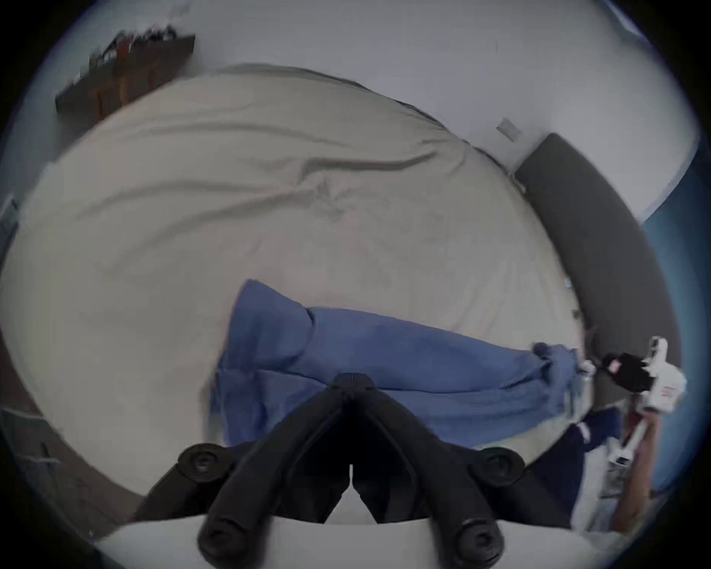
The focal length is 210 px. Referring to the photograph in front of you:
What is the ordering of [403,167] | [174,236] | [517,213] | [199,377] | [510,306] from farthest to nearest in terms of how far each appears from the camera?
[517,213]
[403,167]
[510,306]
[174,236]
[199,377]

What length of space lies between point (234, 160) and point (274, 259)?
0.174 m

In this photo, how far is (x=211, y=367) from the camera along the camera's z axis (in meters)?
0.137

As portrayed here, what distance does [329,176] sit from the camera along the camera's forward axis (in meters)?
0.291

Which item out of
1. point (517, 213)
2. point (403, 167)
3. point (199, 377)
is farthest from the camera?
point (517, 213)

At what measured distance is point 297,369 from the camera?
163 mm

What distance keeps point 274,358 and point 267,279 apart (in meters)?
0.072

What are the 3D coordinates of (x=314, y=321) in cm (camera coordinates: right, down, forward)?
(-3.5, 3.2, 18.3)

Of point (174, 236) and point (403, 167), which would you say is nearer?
point (174, 236)

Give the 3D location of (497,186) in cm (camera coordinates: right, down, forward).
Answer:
(66.5, -45.7, 79.6)

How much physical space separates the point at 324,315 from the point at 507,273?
0.434 meters

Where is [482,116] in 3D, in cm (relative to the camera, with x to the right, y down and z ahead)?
(74.8, -98.7, 85.6)

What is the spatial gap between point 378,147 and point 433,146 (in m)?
0.344

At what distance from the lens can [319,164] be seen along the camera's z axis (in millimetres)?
295

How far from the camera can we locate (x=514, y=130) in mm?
862

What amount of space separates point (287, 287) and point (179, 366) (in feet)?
0.394

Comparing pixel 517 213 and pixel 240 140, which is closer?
pixel 240 140

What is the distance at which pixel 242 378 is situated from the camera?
0.474ft

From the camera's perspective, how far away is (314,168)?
28.6 centimetres

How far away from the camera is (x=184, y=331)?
13.7cm

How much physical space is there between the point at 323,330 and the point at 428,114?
133.3cm

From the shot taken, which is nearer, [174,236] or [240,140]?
[174,236]

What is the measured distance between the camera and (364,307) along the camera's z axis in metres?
0.217
